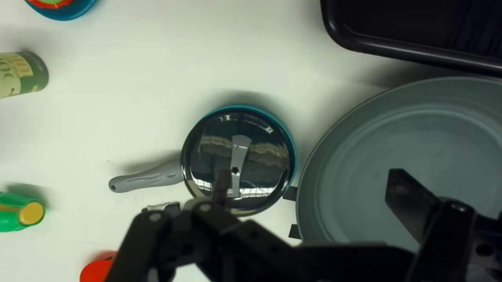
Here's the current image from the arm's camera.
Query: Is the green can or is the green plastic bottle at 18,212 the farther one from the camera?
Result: The green plastic bottle.
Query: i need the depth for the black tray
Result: 9.9 in.
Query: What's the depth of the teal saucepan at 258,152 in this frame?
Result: 11.0 in.
